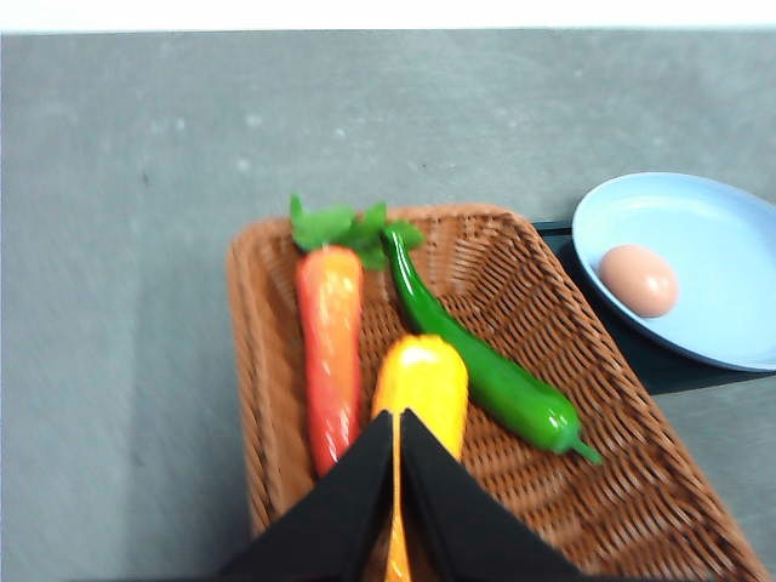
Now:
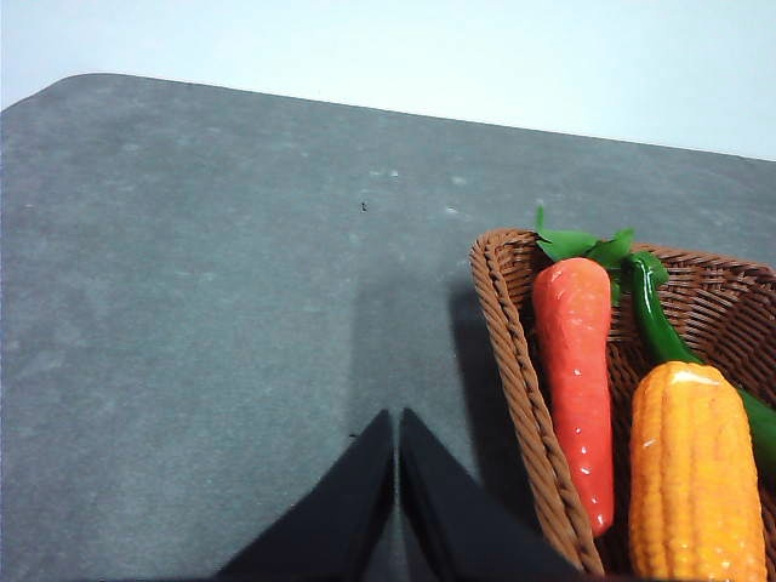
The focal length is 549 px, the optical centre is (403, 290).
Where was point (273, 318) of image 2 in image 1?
[48, 349]
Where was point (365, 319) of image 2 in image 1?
[148, 326]
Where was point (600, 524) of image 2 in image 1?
hidden
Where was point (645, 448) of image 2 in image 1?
hidden
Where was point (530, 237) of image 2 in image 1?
[288, 227]
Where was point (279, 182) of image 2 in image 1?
[45, 165]
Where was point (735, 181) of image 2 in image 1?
[538, 64]
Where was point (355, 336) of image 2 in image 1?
[138, 349]
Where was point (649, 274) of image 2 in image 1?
[401, 245]
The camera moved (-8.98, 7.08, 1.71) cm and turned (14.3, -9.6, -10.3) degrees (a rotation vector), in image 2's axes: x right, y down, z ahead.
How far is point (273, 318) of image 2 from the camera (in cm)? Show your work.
Same point in image 1: (48, 349)
Lens distortion: small
With the camera's turn undone = (48, 349) rotated by (-14.3, 9.6, 10.3) degrees = (138, 427)
Parallax in x = 138 - 273 = -135 px
Pixels from centre = 138 - 403 = -265 px
Depth = (focal length * move right - pixels from centre * move ahead) / parallax = (549 * (-8.98) - (-265) * 1.71) / (-135) = (-4930.02 - (-453.15)) / (-135) = -4476.87 / (-135) = 33.2 cm
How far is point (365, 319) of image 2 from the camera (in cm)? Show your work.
Same point in image 1: (148, 326)
Lens distortion: small
With the camera's turn undone = (148, 326) rotated by (-14.3, 9.6, 10.3) degrees = (231, 424)
Parallax in x = 231 - 365 = -134 px
Pixels from centre = 231 - 403 = -172 px
Depth = (focal length * move right - pixels from centre * move ahead) / parallax = (549 * (-8.98) - (-172) * 1.71) / (-134) = (-4930.02 - (-294.12)) / (-134) = -4635.9 / (-134) = 34.6 cm
